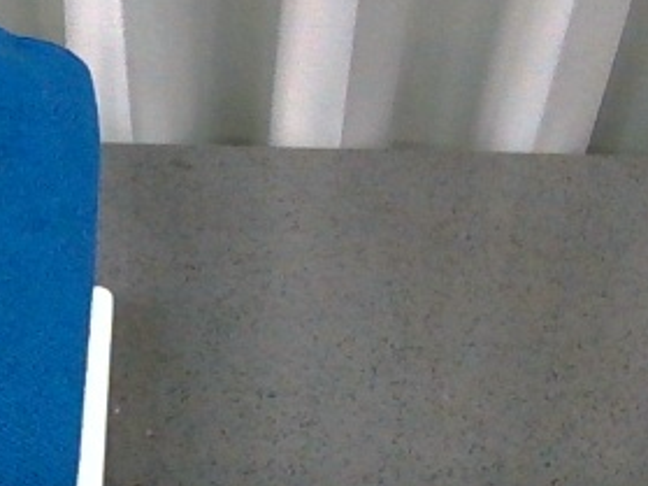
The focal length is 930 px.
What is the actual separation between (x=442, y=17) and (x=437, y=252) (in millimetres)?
172

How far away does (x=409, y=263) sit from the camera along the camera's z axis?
0.57 metres

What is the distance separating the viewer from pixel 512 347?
0.52m

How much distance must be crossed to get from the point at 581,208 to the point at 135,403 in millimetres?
342

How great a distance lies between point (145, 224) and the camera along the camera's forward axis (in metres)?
0.57

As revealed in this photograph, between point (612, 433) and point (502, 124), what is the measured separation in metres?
0.28

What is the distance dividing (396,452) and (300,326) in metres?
0.09

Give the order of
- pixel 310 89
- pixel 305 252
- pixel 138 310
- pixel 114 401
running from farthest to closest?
1. pixel 310 89
2. pixel 305 252
3. pixel 138 310
4. pixel 114 401

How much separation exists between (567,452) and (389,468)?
9.0cm

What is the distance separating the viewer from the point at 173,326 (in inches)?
19.85

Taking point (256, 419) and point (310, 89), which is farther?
point (310, 89)

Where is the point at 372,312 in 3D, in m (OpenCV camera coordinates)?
(0.026, 0.038, 0.531)

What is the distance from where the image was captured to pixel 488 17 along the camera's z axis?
648mm

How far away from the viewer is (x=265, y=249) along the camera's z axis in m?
0.57

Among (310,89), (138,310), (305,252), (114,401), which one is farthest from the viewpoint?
(310,89)

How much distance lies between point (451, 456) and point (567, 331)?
0.12 meters

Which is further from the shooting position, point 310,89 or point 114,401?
point 310,89

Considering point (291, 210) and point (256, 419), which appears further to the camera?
point (291, 210)

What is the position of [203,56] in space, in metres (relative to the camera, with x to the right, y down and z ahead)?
(-0.084, -0.129, 0.632)

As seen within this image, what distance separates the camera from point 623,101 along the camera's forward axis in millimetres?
709

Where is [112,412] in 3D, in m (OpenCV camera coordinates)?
(-0.103, 0.082, 0.452)

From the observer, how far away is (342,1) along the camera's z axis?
594 millimetres

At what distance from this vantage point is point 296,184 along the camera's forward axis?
629mm
